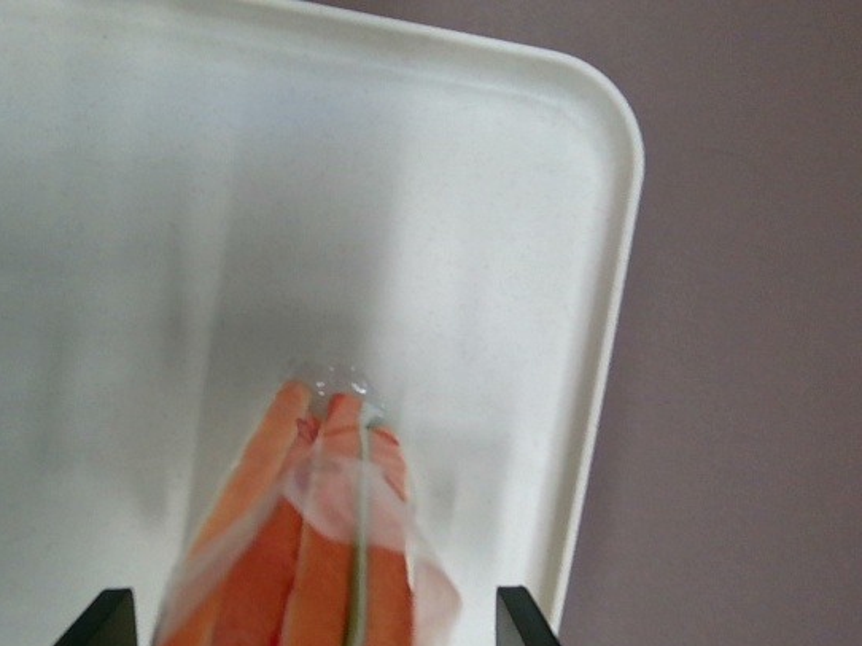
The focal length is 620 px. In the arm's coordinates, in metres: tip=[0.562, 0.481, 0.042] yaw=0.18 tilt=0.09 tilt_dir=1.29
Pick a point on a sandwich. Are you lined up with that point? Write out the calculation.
Sandwich: pixel (307, 603)
Going straight down, the gripper lands at: (321, 593)
Gap right in the image ~ -0.001 m
Gap up in the image ~ 0.012 m
Image right, in the arm's axes = (cos(yaw), sin(yaw)) = (cos(0.18), sin(0.18)) = (0.984, 0.179)
Image up, in the arm's axes = (-sin(yaw), cos(yaw)) = (-0.179, 0.984)
Move = gap right * image right + gap up * image up = -0.001 * (0.984, 0.179) + 0.012 * (-0.179, 0.984) = (-0.003, 0.012) m
New position = tip + move = (0.562, 0.481) + (-0.003, 0.012) = (0.559, 0.493) m
Distance to move = sqrt((-0.003)**2 + 0.012**2) = 0.012 m
Lined up (within 0.02 m)? 0.012 < 0.02, so yes
